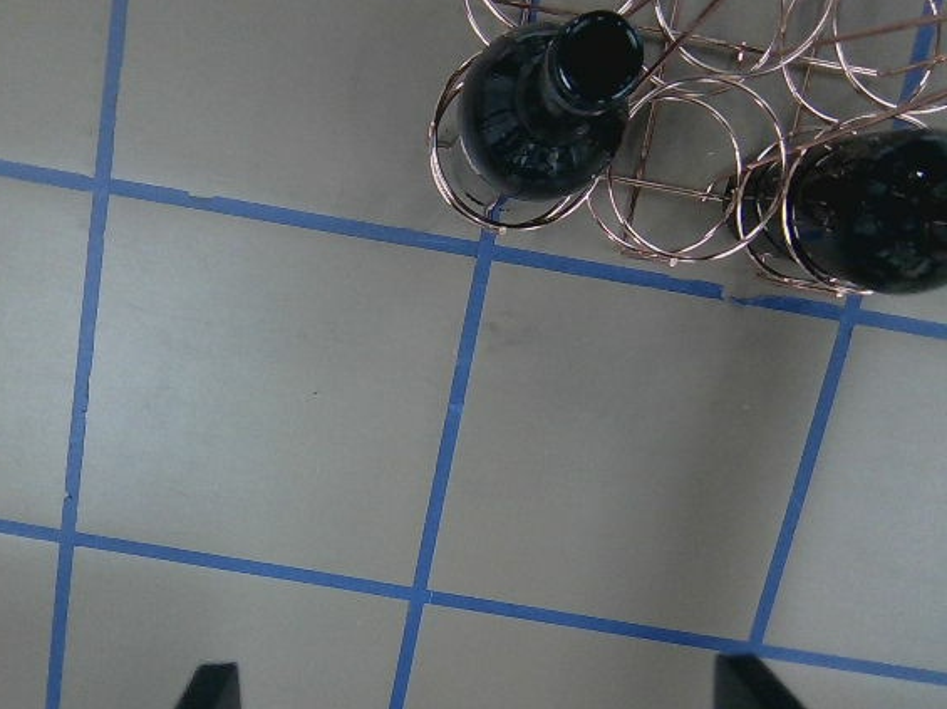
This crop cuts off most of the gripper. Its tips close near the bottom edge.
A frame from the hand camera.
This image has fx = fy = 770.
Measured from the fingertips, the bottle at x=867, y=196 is 26.6cm away.
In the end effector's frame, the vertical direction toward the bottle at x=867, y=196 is up.
